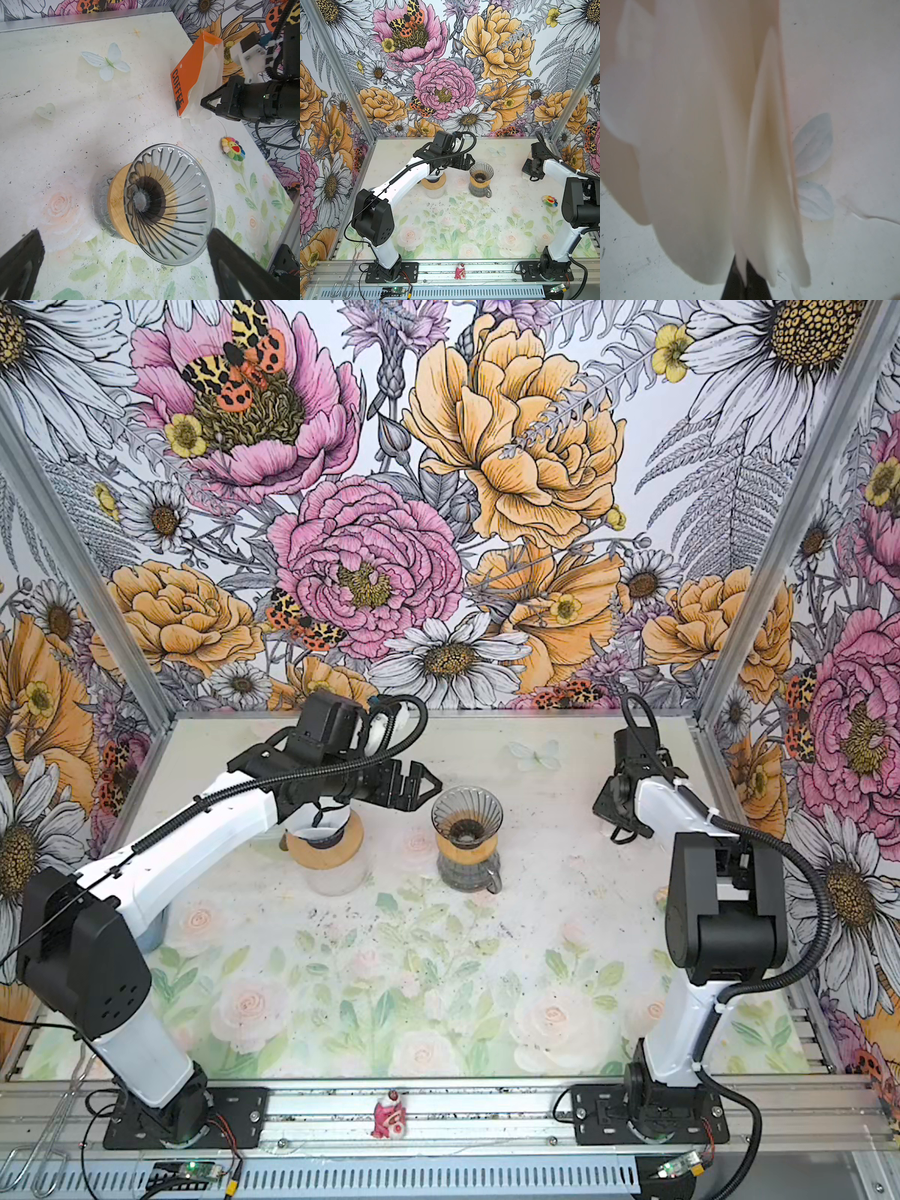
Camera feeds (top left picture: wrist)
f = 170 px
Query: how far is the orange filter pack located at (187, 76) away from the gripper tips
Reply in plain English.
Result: Straight-line range from the fingertips to the orange filter pack located at (187, 76): 0.401 metres.
